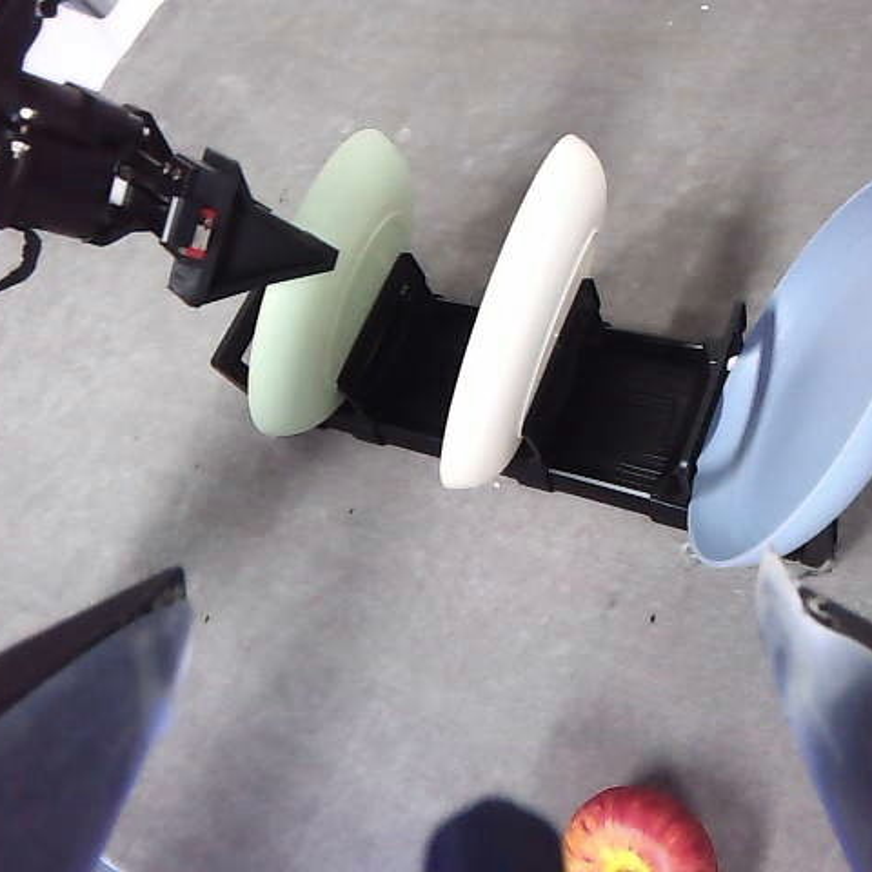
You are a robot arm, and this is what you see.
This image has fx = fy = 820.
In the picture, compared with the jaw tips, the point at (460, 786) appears lower.
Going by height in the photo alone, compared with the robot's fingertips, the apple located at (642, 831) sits lower.
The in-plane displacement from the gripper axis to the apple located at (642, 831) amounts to 3 in to the right and 9 in down.
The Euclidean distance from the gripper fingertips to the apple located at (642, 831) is 11 in.
